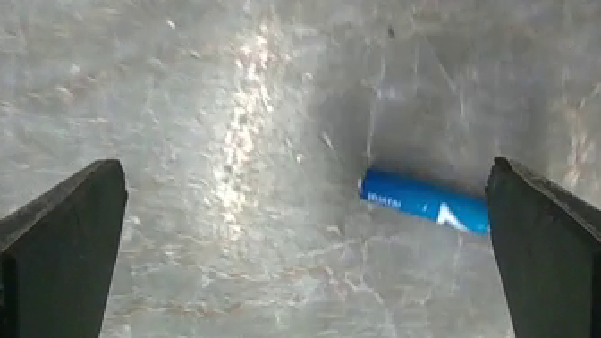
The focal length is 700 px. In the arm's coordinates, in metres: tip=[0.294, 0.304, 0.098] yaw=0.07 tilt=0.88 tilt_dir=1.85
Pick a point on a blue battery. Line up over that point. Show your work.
Blue battery: at (424, 201)
Going straight down, the gripper lands at: (361, 142)
Gap right in the picture ≈ 0.021 m
Gap up in the picture ≈ -0.017 m
Picture right, in the arm's axes = (cos(yaw), sin(yaw)) = (cos(0.07), sin(0.07)) = (0.998, 0.070)
Picture up, in the arm's axes = (-sin(yaw), cos(yaw)) = (-0.070, 0.998)
Move = gap right × picture right + gap up × picture up = 0.021 × (0.998, 0.070) + (-0.017) × (-0.070, 0.998) = (0.022, -0.015) m
Target = tip + move = (0.294, 0.304) + (0.022, -0.015) = (0.316, 0.289) m
Length of the move = √(0.022² + (-0.015)²) = 0.027 m
Lined up to begin with (within 0.02 m)? 0.027 ≥ 0.02, so no
